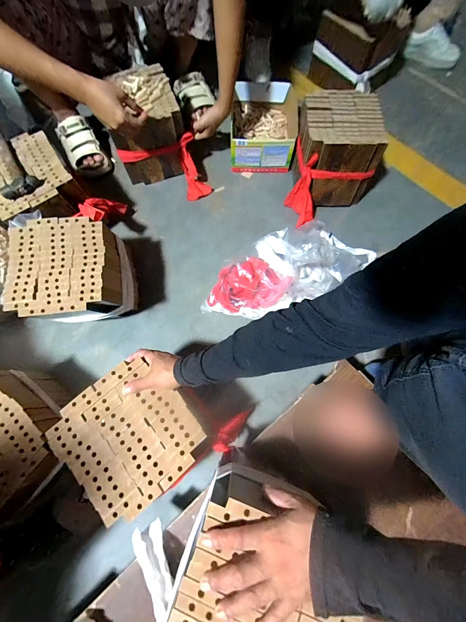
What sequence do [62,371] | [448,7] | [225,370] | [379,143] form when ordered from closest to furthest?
[225,370] → [379,143] → [62,371] → [448,7]

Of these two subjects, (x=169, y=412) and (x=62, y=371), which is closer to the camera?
(x=169, y=412)

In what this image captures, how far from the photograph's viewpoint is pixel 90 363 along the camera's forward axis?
2.087ft

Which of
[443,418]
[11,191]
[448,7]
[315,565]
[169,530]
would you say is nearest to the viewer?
[443,418]

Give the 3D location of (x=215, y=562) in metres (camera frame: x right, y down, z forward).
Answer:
(-0.020, 0.284, 0.284)

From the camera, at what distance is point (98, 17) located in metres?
0.625

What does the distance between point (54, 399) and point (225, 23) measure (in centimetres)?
90.2

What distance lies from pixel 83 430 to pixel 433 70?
1674 millimetres

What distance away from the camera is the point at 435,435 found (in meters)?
0.168

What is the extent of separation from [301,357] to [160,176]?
739 millimetres

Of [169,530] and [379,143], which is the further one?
[379,143]

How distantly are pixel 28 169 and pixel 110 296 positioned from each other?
14.96 inches

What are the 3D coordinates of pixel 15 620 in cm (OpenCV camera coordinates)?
(-42.4, 60.2, 48.8)

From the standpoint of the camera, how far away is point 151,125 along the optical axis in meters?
0.658

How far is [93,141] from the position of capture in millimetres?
787

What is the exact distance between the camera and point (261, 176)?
0.798 meters

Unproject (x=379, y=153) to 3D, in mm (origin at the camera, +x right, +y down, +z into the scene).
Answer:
(378, -405, 646)

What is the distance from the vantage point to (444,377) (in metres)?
0.175

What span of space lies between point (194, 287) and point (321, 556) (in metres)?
0.589

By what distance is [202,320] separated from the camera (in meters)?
0.679

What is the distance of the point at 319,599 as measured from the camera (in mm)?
254

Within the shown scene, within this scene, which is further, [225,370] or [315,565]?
[225,370]

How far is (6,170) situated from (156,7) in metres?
0.538
